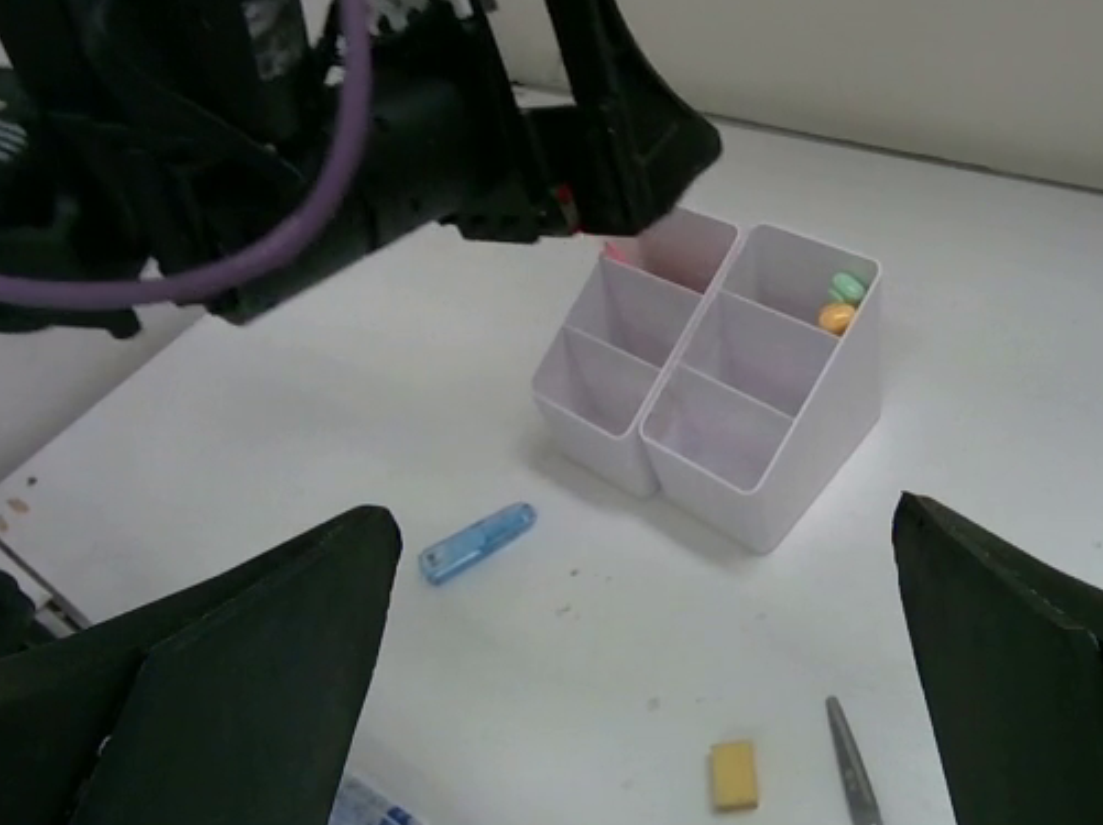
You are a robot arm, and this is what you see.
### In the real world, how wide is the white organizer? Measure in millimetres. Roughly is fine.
Looks like 217 millimetres.

